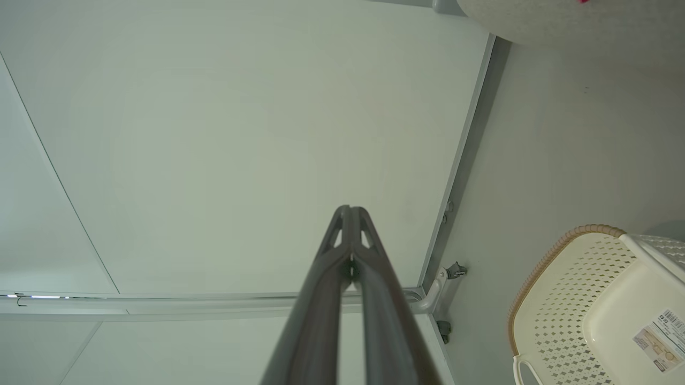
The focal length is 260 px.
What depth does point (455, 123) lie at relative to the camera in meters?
0.733

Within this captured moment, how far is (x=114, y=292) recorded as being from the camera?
915 mm

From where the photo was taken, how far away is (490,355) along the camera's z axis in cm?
73.1

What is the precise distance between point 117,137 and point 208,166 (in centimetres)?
23.4

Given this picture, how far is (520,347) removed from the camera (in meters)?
0.439

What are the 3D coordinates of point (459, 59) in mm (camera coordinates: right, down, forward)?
(297, -334, 650)

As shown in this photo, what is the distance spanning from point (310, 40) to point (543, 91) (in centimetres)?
53.7

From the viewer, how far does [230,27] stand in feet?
1.927

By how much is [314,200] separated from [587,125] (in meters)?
0.665

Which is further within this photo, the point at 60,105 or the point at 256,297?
the point at 256,297

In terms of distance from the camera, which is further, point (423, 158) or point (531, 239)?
point (423, 158)

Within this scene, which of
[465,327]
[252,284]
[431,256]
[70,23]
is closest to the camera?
[70,23]

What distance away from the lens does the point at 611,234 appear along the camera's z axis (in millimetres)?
293

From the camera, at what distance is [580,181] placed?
47.9cm

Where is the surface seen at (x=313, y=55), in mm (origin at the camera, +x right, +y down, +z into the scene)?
(-67, -329, 628)

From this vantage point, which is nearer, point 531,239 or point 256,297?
point 531,239

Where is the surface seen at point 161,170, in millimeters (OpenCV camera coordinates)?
(-503, -59, 726)

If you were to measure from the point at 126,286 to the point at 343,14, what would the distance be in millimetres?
1122

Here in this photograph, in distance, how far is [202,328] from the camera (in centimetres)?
83.2

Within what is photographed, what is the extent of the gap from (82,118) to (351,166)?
70.9 centimetres

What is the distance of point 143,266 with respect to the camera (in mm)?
879

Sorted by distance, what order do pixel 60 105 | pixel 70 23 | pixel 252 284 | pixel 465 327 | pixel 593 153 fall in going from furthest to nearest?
pixel 252 284
pixel 465 327
pixel 60 105
pixel 70 23
pixel 593 153

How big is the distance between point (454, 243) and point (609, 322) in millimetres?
521
